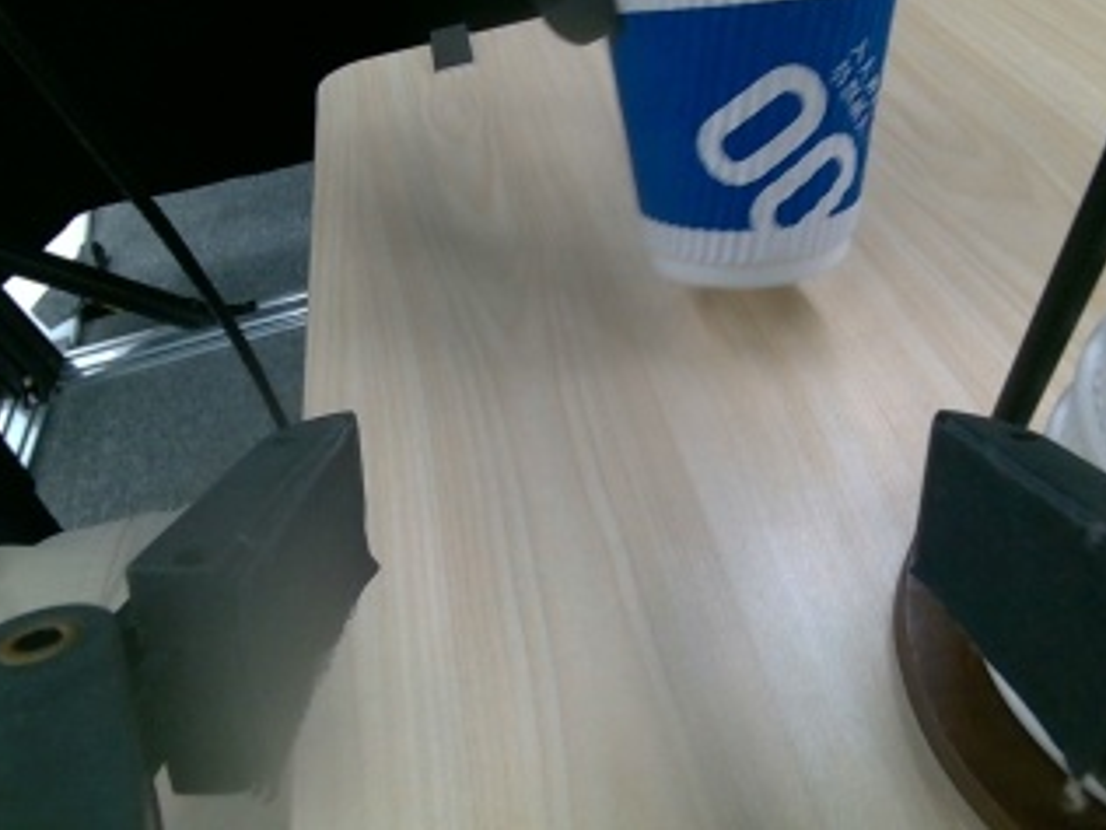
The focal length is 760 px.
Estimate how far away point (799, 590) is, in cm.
18.0
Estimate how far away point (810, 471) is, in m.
0.201
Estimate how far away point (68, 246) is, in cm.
144.5
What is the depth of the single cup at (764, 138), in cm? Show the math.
True span ≈ 6.3 cm
Edges: (628, 138), (869, 138)
Apparent span = 869 - 628 = 241 px
Depth = focal length × true span / apparent span = 760 × 6.3 / 241 = 19.9 cm
